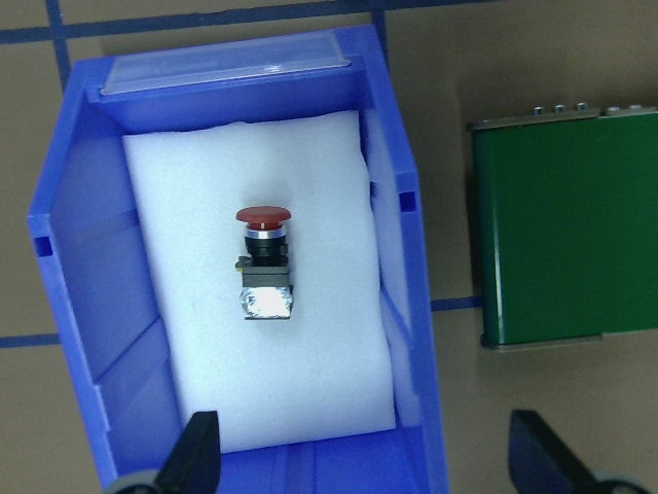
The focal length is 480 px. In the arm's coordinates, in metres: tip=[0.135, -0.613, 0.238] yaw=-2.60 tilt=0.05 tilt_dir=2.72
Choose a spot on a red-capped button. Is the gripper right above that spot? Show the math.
Red-capped button: pixel (259, 216)
Spot straight below the gripper: (342, 284)
Error right in the picture ≈ -0.056 m
Error up in the picture ≈ 0.055 m
Picture right, in the arm's axes = (cos(yaw), sin(yaw)) = (cos(-2.60), sin(-2.60)) = (-0.857, -0.516)
Picture up, in the arm's axes = (-sin(yaw), cos(yaw)) = (0.516, -0.857)
Move = error right * picture right + error up * picture up = -0.056 * (-0.857, -0.516) + 0.055 * (0.516, -0.857) = (0.076, -0.018) m
Target = tip + move = (0.135, -0.613) + (0.076, -0.018) = (0.211, -0.631) m
Distance to move = sqrt(0.076^2 + (-0.018)^2) = 0.078 m
Lined up (within 0.02 m)? 0.078 >= 0.02, so no
